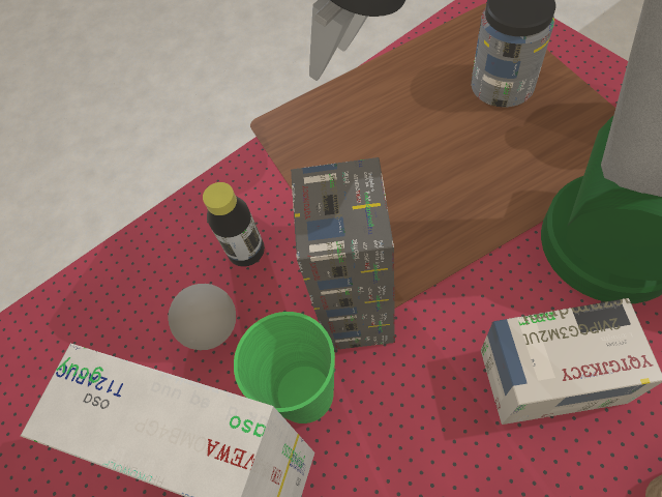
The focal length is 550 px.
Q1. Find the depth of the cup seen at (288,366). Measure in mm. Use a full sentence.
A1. The z-distance from the camera to the cup seen at (288,366) is 538 millimeters.

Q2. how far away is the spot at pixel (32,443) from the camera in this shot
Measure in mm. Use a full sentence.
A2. The depth at the spot at pixel (32,443) is 545 millimeters.

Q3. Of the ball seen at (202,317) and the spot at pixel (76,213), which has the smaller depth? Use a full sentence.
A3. Comparing how far the ball seen at (202,317) and the spot at pixel (76,213) are from the camera, the nearer is the ball seen at (202,317).

